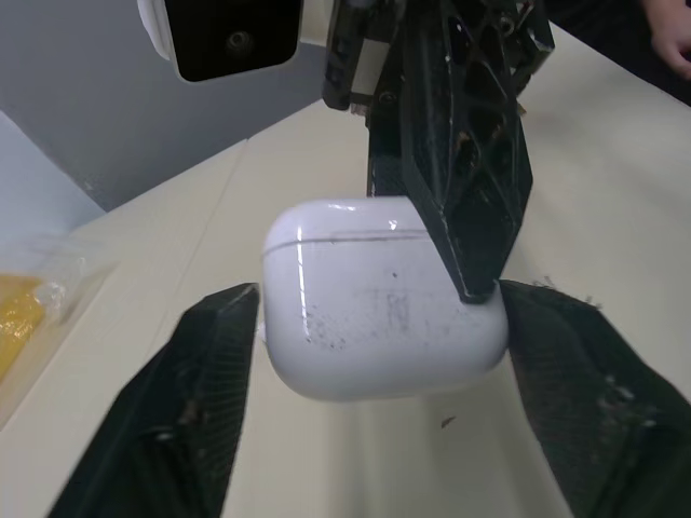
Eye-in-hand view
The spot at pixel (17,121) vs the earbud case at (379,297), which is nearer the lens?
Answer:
earbud case at (379,297)
